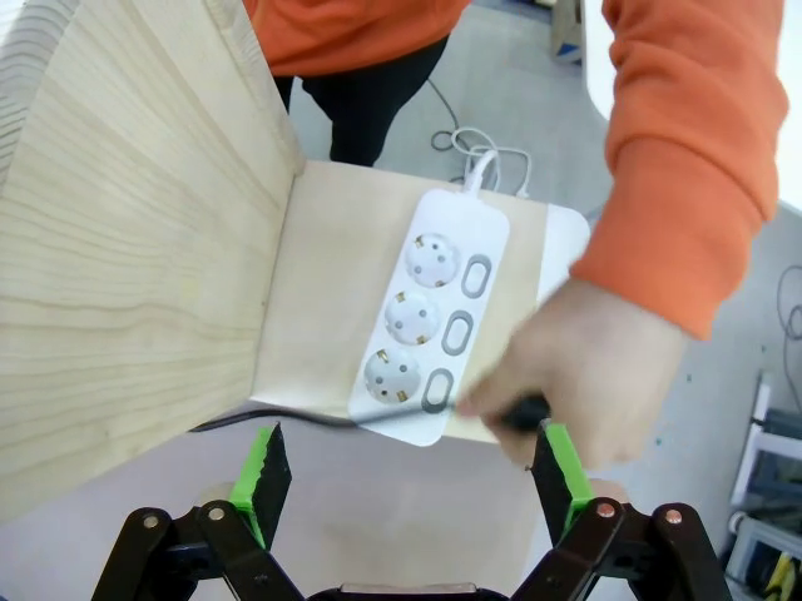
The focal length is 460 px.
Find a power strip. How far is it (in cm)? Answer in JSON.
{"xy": [427, 314], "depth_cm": 30.9}
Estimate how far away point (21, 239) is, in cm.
8.2
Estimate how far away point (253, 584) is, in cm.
6.8
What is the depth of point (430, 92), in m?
1.35
